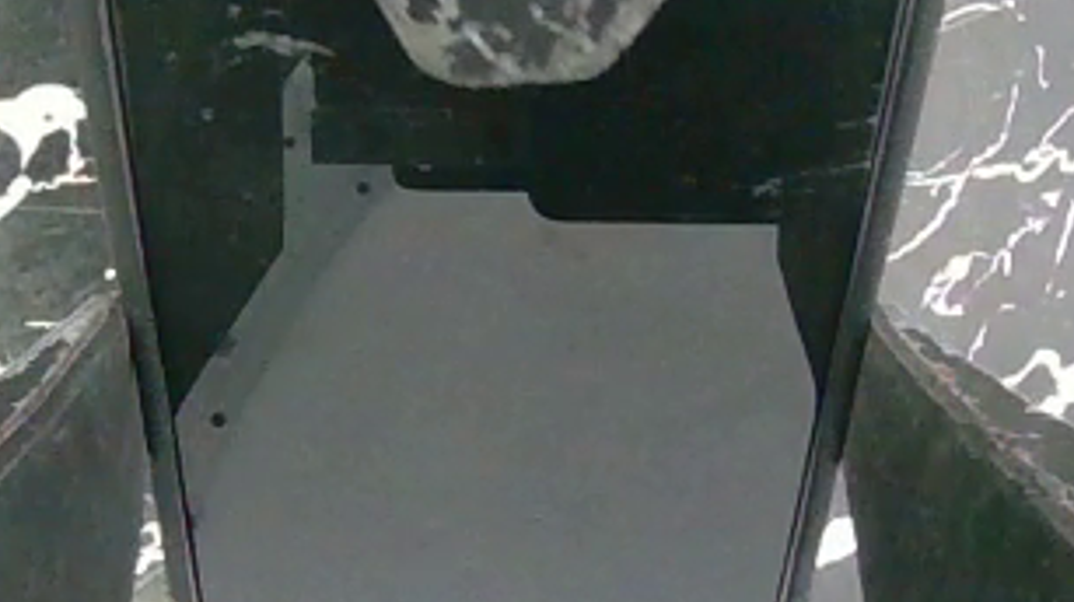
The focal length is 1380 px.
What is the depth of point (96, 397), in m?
0.121
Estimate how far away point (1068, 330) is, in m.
0.422
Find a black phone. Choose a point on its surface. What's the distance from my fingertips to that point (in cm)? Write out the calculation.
Where the fingertips would meet: pixel (504, 330), depth ~ 14.9 cm
Black phone: pixel (495, 362), depth ~ 14.0 cm
Ahead = object depth - fingertip depth = 14.0 - 14.9 = -0.9 cm
Right of the fingertips ~ -0.1 cm
Down from the fingertips ~ 0.2 cm
Straight-line distance = sqrt(ahead**2 + right**2 + down**2) = sqrt((-0.9)**2 + (-0.1)**2 + 0.2**2) = 0.9 cm
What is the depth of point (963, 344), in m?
0.403
